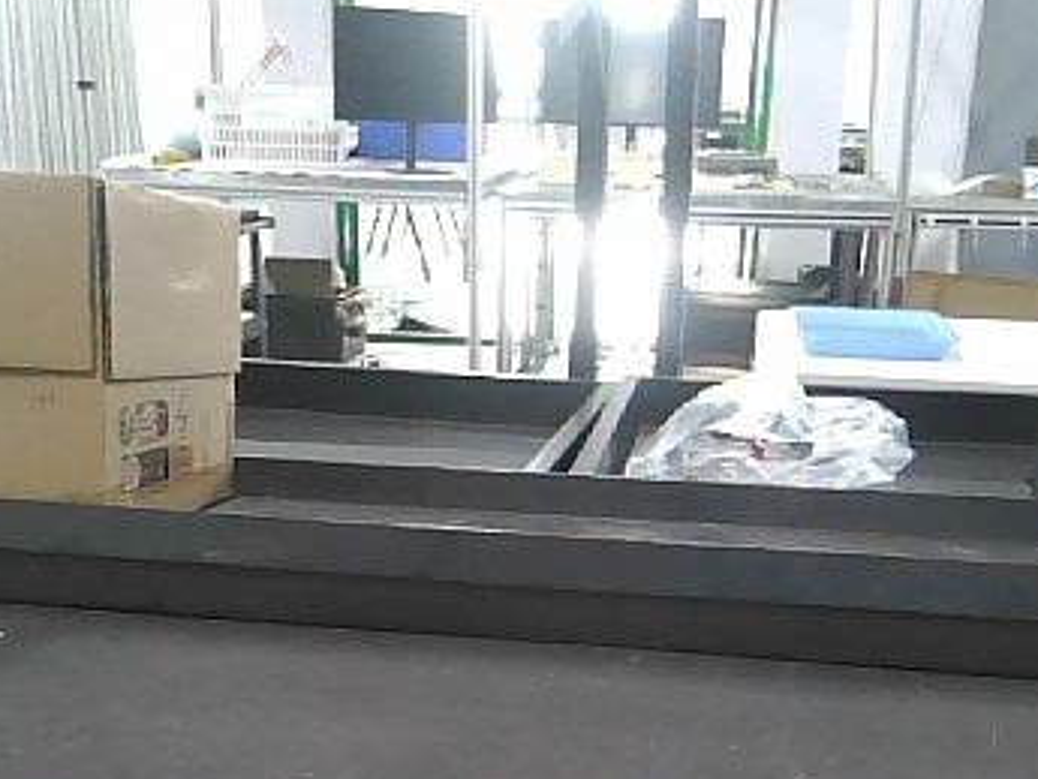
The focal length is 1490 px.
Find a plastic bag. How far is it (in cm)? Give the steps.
Pixel: (750, 428)
Opposite edges: (662, 424), (906, 437)
Apparent span = sqrt((906 - 662)**2 + (437 - 424)**2) = 244 px
Actual span ~ 28.1 cm
Distance from the camera = focal length * actual span / apparent span = 1490 * 28.1 / 244 = 171.6 cm
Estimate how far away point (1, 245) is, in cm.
100.6
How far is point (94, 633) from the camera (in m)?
1.016
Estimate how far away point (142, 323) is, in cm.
107.3
